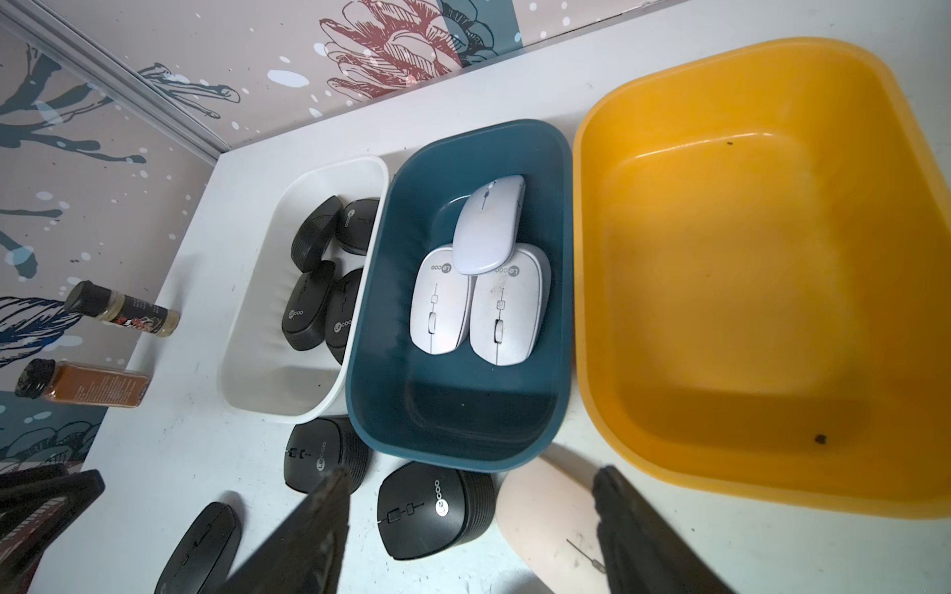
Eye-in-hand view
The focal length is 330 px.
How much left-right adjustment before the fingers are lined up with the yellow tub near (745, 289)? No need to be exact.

18 centimetres to the right.

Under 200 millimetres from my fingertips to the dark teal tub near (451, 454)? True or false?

True.

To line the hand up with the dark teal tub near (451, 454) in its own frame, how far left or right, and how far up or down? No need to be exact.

1 centimetre to the left; 9 centimetres down.

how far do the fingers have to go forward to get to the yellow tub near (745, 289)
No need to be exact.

Around 14 centimetres.

